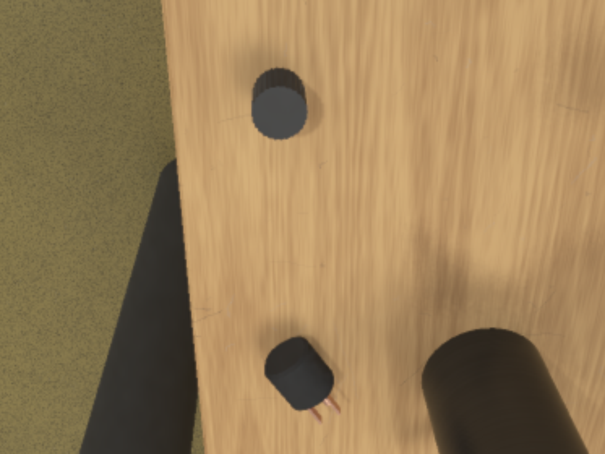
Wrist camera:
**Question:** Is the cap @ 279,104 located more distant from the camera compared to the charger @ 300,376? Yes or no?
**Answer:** No

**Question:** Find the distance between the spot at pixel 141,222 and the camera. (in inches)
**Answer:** Roughly 43.9 in

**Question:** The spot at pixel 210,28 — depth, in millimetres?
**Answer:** Roughly 363 mm

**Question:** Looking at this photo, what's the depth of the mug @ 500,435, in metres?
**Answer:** Roughly 0.379 m

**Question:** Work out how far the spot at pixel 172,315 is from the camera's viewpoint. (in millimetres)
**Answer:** Roughly 741 mm

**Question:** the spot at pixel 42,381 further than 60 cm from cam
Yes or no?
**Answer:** Yes

